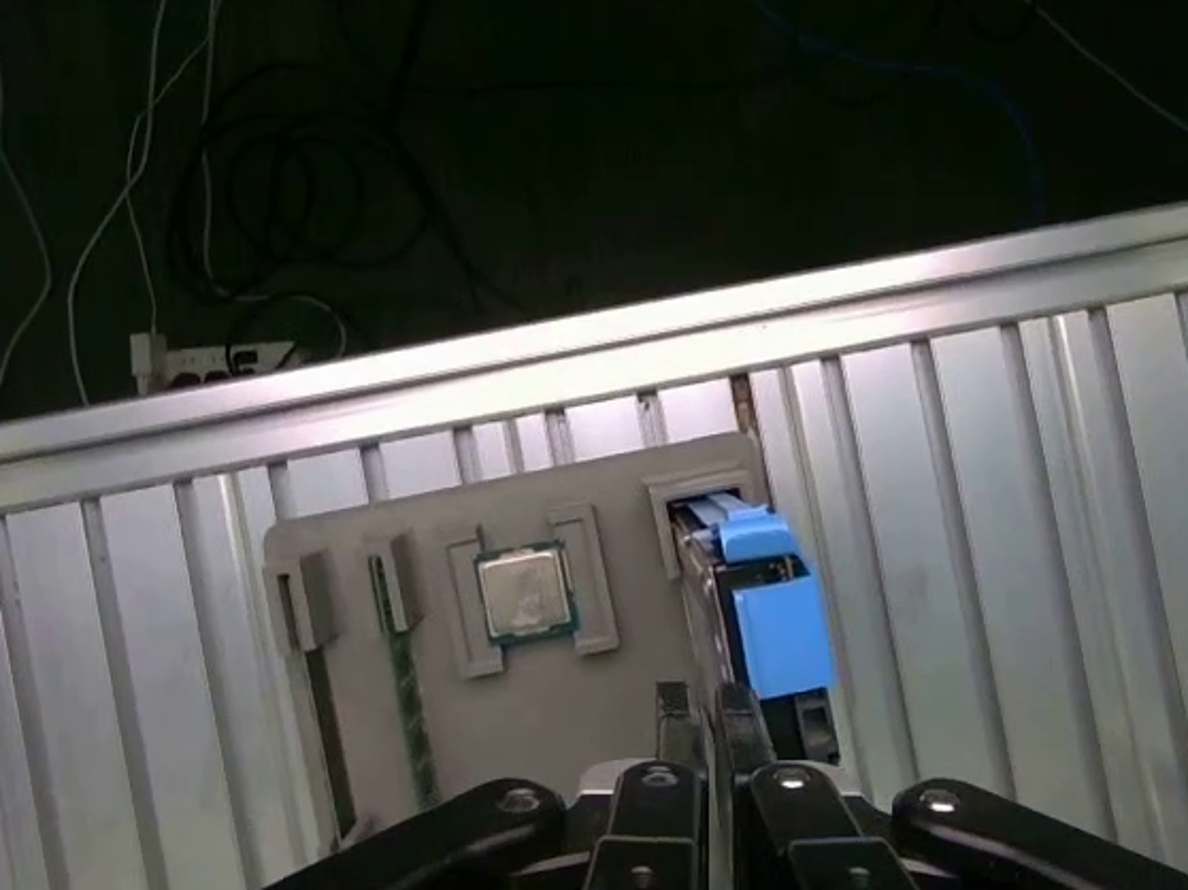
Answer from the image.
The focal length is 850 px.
1. Splitting the picture with one vertical line so the disk and the processor chip at column 524, row 592 land on different sides, which side gets the processor chip at column 524, row 592: right or left?
left
2. When pixel columns are numbered from the left, which object has the smaller column index, the disk or the processor chip at column 524, row 592?
the processor chip
3. If depth keying removed only the more distant of the disk and the processor chip at column 524, row 592, would the processor chip at column 524, row 592 disappear from the picture?
yes
